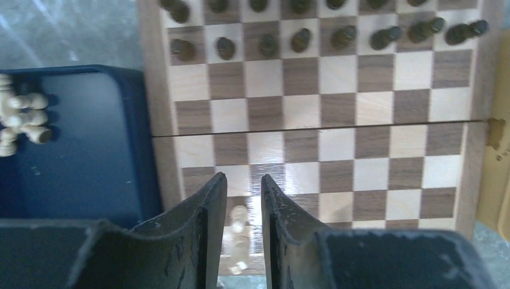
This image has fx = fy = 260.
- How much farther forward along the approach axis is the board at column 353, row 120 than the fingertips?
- about 7.6 centimetres
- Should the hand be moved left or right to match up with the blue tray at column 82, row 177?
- left
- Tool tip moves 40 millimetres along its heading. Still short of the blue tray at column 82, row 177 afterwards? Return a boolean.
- true
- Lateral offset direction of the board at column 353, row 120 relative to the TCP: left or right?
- right
